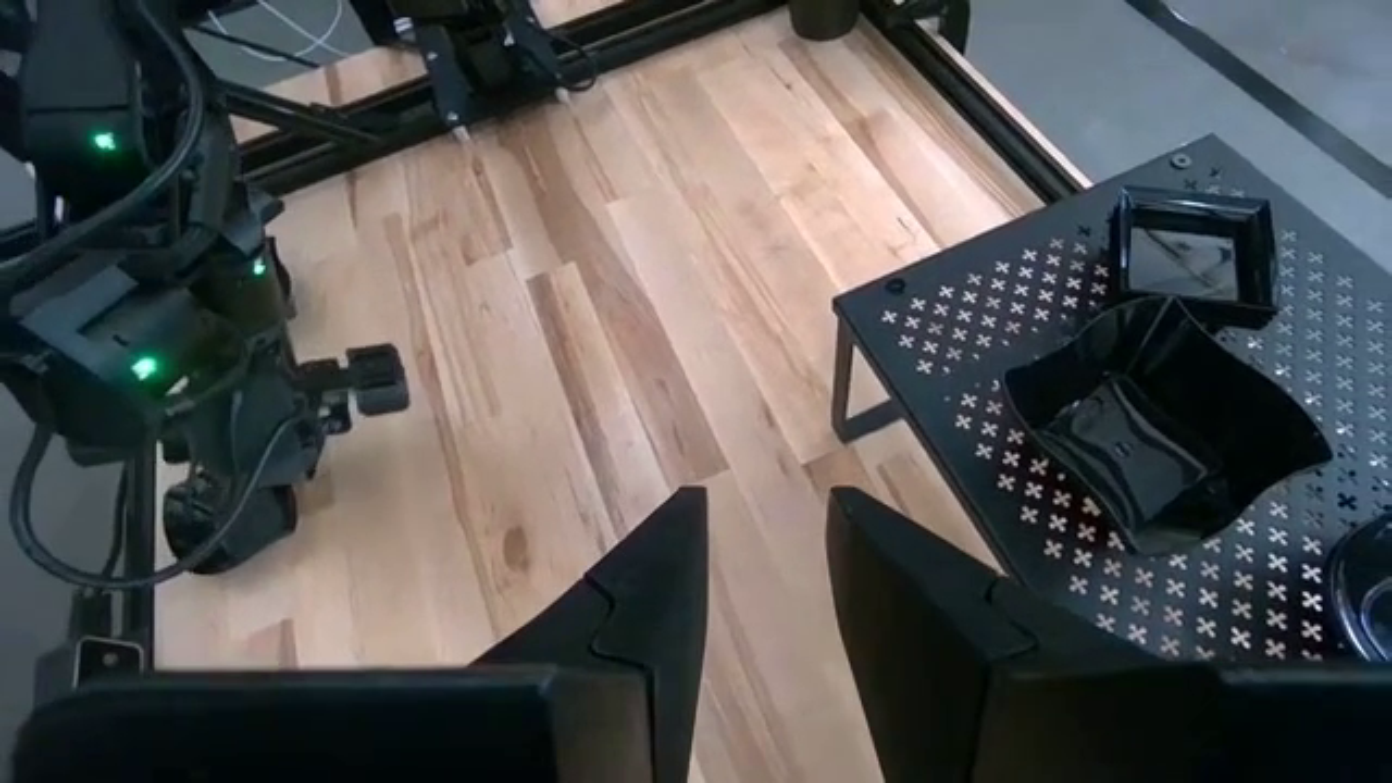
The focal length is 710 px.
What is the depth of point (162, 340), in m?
0.324
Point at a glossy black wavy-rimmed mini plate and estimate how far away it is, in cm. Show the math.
Location: (1166, 425)
Edge pixels: (1099, 317), (1232, 521)
Apparent size = √((1232 − 1099)² + (521 − 317)²) = 244 px
Physical size ≈ 9.2 cm
Depth = focal length × physical size ÷ apparent size = 710 × 9.2 ÷ 244 = 26.8 cm
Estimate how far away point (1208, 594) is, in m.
0.267
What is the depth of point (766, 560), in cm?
44.8
